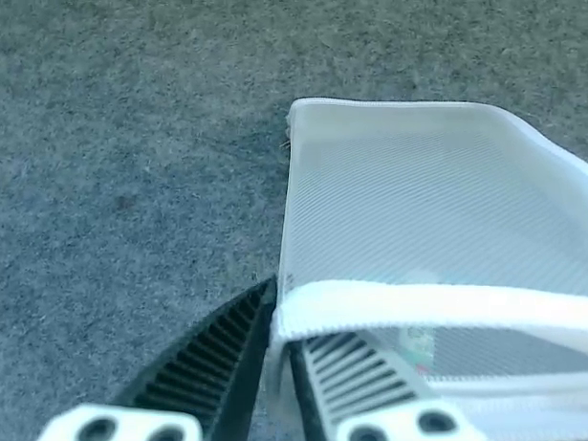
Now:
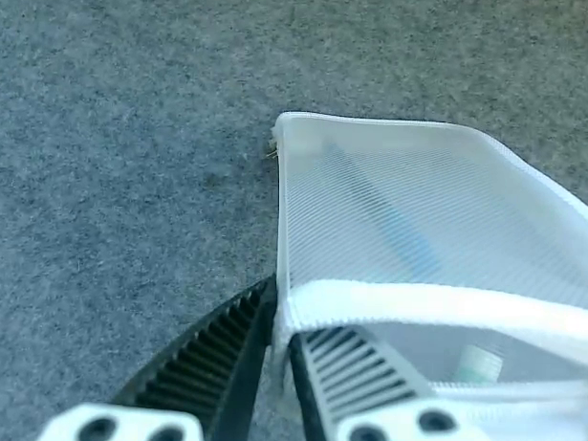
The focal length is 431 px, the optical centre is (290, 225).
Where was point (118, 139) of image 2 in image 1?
[23, 195]
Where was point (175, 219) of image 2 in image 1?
[100, 252]
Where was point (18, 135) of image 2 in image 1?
out of view
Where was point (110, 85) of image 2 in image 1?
[0, 147]
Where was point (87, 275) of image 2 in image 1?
[35, 333]
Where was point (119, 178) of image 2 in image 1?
[35, 232]
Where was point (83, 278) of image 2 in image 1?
[32, 338]
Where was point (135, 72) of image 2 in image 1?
[19, 126]
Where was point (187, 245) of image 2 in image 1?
[120, 272]
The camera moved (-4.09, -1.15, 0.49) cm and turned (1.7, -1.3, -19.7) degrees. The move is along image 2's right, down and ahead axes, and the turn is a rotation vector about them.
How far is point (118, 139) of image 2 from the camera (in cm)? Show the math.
Match in image 1: (23, 195)
Lens distortion: small
Corrected for the turn = (23, 195) rotated by (-1.7, 1.3, 19.7) degrees = (60, 123)
Shift in x = 60 - 118 = -58 px
Pixels from centre = 60 - 290 = -230 px
Depth = (focal length * move right - pixels from centre * move ahead) / shift = (431 * (-4.09) - (-230) * 0.49) / (-58) = (-1762.79 - (-112.7)) / (-58) = -1650.09 / (-58) = 28.4 cm
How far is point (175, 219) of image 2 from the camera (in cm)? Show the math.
Match in image 1: (100, 252)
Lens distortion: small
Corrected for the turn = (100, 252) rotated by (-1.7, 1.3, 19.7) degrees = (111, 201)
Shift in x = 111 - 175 = -64 px
Pixels from centre = 111 - 290 = -179 px
Depth = (focal length * move right - pixels from centre * move ahead) / shift = (431 * (-4.09) - (-179) * 0.49) / (-64) = (-1762.79 - (-87.71)) / (-64) = -1675.08 / (-64) = 26.2 cm
